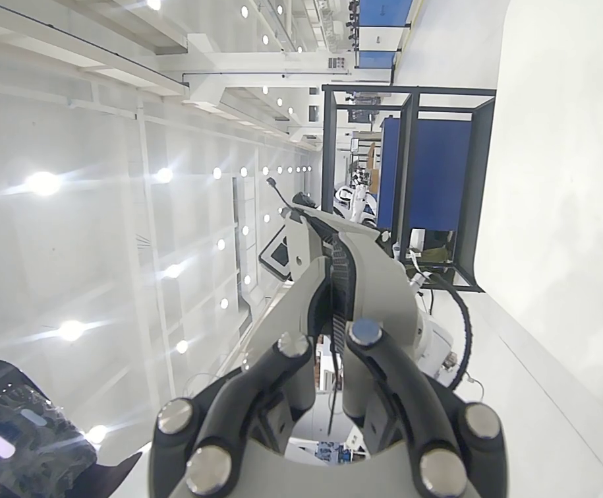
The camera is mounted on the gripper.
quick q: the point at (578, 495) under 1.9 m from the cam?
Yes.

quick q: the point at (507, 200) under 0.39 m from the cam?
No.

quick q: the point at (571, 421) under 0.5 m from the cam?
No.

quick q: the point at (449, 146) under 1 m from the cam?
No.

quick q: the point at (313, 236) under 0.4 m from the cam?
Yes.

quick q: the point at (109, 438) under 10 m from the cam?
Yes.

